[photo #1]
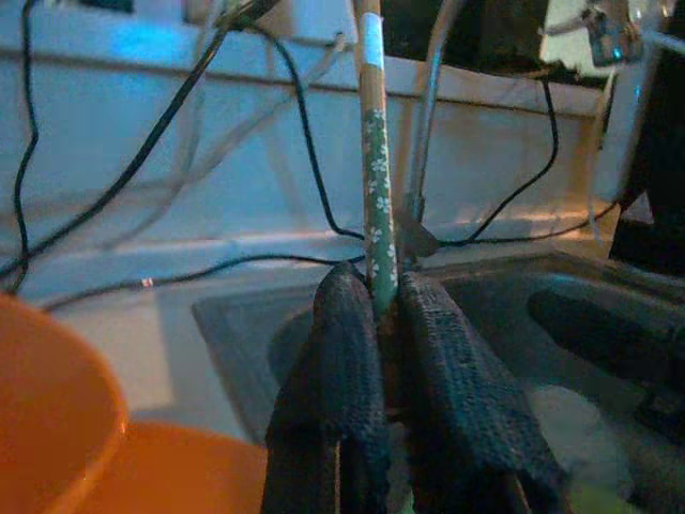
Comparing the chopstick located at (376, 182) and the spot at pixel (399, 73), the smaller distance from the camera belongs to the chopstick located at (376, 182).
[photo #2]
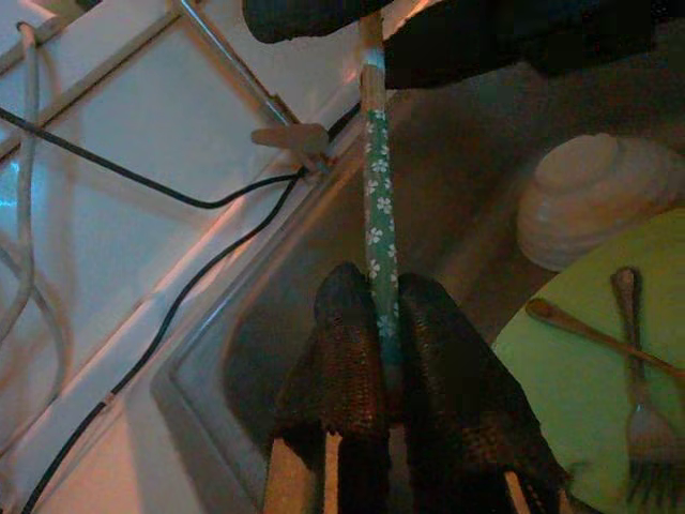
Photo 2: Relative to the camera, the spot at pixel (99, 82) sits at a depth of 0.383 metres.
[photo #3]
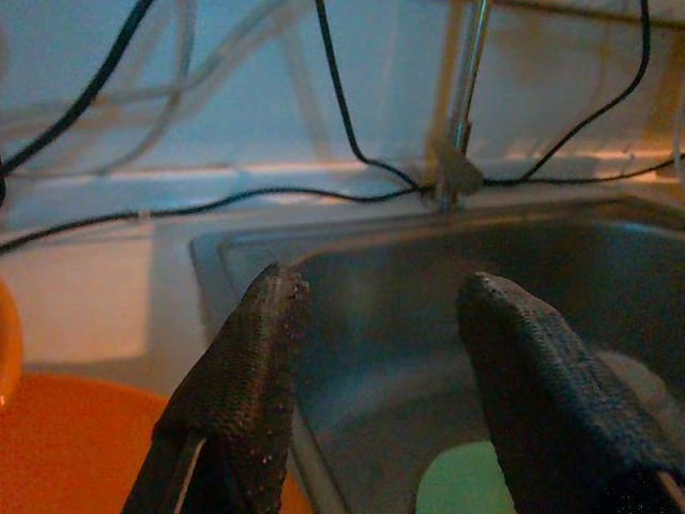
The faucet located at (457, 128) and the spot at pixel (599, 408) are 0.393 metres apart.
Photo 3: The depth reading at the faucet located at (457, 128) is 0.416 metres.
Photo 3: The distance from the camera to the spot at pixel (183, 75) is 0.352 metres.
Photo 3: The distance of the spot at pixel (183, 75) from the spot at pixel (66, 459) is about 0.295 metres.
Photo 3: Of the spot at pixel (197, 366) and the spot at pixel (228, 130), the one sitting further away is the spot at pixel (228, 130).
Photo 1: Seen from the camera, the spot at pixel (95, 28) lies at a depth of 0.332 metres.
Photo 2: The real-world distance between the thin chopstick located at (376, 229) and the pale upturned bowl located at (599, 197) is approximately 0.344 metres.
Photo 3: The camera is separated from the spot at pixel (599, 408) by 0.059 metres.
